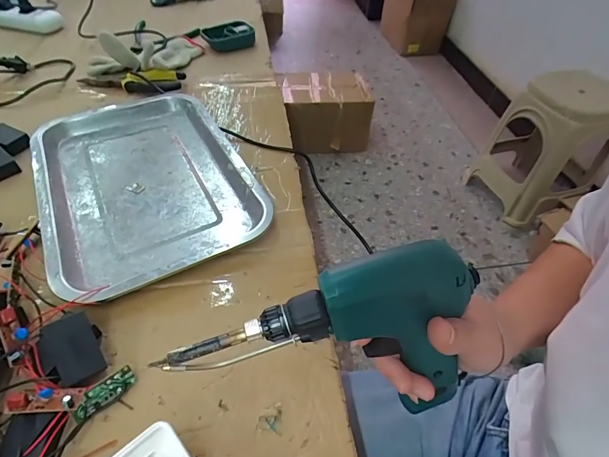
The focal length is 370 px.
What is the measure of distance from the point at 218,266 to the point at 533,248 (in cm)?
138.1

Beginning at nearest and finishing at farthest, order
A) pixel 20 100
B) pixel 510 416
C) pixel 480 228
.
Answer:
1. pixel 510 416
2. pixel 20 100
3. pixel 480 228

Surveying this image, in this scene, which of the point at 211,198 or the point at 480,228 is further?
the point at 480,228

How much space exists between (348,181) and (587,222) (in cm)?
136.9

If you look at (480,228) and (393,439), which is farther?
(480,228)

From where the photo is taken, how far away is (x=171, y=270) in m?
0.327

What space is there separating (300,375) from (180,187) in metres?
0.254

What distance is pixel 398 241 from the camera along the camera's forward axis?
4.881ft

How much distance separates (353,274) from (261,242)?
0.190 meters

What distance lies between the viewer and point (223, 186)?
423 millimetres

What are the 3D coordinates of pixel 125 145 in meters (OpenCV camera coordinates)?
(-0.231, -0.107, 0.474)

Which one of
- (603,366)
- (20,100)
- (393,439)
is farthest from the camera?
(20,100)

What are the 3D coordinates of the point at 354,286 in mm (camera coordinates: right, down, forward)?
(27, 31, 195)

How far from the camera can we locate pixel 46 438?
0.240 meters

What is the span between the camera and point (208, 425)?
26.3cm

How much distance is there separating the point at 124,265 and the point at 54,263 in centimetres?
5.7

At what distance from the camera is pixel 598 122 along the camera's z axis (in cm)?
120.7

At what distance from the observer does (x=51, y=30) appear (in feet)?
2.395

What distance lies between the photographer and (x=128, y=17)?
2.754ft

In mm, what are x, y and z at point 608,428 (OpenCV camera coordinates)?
(160, 105, 193)

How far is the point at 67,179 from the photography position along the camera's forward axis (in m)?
0.426

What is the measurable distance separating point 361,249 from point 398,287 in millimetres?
1218

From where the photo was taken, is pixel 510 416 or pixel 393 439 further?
pixel 393 439
